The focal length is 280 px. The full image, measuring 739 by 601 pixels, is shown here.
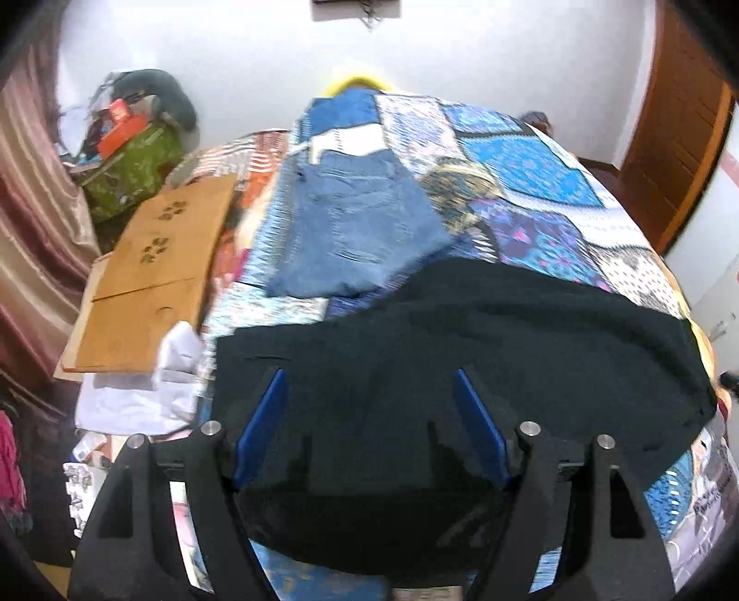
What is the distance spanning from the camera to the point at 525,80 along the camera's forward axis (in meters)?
1.082

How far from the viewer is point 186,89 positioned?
0.918 meters

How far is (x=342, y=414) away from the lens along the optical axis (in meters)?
0.195

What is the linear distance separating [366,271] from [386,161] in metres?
0.252

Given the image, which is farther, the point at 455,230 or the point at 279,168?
the point at 279,168

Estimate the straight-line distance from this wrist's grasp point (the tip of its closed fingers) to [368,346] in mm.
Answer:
92

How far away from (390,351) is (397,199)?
0.932 ft

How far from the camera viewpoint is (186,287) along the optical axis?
0.402 meters

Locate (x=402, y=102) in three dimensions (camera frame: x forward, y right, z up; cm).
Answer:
(58.3, 8.0, 48.5)

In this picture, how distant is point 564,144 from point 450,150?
5.484 ft

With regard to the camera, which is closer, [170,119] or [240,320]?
[240,320]

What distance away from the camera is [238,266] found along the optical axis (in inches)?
14.70

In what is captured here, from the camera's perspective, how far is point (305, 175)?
0.478m

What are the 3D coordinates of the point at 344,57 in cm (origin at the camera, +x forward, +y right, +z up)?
(99.3, -12.5, 115.1)

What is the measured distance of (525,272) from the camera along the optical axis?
0.739ft

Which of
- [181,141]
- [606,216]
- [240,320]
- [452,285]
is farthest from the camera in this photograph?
[181,141]

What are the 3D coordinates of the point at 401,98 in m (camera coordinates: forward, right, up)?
(0.594, 0.077, 0.511)

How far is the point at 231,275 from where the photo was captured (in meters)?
0.460

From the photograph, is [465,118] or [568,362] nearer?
[568,362]

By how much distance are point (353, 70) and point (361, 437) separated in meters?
1.497

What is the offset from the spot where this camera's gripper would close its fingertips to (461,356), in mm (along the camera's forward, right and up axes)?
(59, 64, -6)

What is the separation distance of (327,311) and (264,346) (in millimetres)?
92

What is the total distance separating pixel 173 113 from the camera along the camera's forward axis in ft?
3.026

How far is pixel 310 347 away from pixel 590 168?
2.410 metres

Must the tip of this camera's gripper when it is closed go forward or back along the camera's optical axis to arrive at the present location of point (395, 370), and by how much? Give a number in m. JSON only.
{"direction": "forward", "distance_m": 0.072}

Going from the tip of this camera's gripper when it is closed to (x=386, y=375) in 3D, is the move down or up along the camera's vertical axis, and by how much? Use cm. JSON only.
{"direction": "down", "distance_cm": 2.1}

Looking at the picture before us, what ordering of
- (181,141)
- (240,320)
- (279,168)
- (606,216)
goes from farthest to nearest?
1. (181,141)
2. (279,168)
3. (606,216)
4. (240,320)
